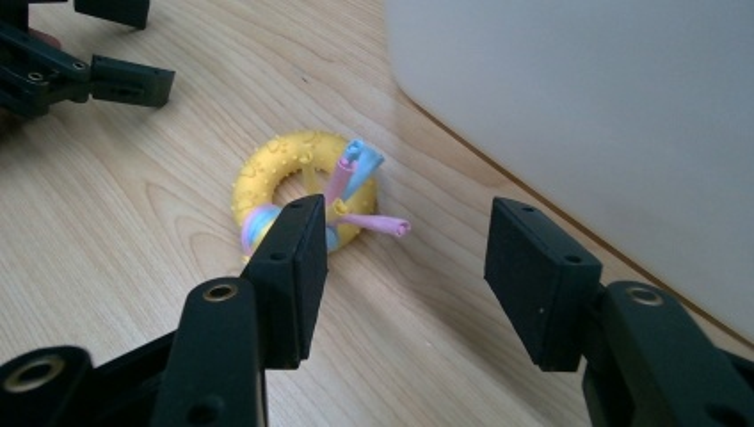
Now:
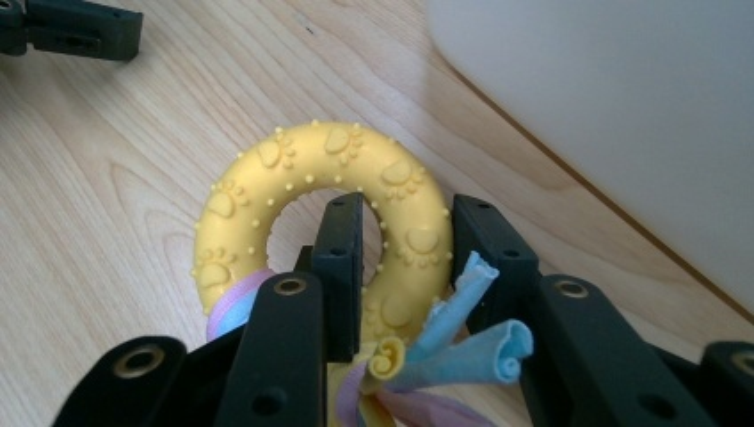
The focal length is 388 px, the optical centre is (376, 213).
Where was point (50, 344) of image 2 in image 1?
[96, 324]
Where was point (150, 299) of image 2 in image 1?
[179, 284]
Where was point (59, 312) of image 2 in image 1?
[103, 298]
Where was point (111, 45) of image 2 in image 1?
[150, 95]
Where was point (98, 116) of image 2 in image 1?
[136, 148]
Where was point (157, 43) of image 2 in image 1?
[184, 93]
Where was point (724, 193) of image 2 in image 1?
[589, 167]
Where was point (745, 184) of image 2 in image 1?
[596, 158]
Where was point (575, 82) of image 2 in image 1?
[490, 102]
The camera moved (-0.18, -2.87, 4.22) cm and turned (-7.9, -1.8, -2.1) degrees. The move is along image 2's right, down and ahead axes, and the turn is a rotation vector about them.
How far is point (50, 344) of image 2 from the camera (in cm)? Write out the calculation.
Match in image 1: (96, 324)
Lens distortion: small
Without the rotation = (96, 324) rotated by (7.9, 1.8, 2.1) degrees = (119, 257)
Shift in y = 257 − 344 = -87 px
Pixels from centre = 257 − 213 = 44 px
Depth = (focal length × move down − pixels from centre × move ahead) ÷ shift = (388 × (-2.87) − 44 × 4.22) ÷ (-87) = (-1113.56 − 185.68) ÷ (-87) = -1299.24 ÷ (-87) = 14.9 cm
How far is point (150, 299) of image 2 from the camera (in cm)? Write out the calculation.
Match in image 1: (179, 284)
Lens distortion: small
Without the rotation = (179, 284) rotated by (7.9, 1.8, 2.1) degrees = (195, 222)
Shift in y = 222 − 299 = -77 px
Pixels from centre = 222 − 213 = 9 px
Depth = (focal length × move down − pixels from centre × move ahead) ÷ shift = (388 × (-2.87) − 9 × 4.22) ÷ (-77) = (-1113.56 − 37.98) ÷ (-77) = -1151.54 ÷ (-77) = 15.0 cm
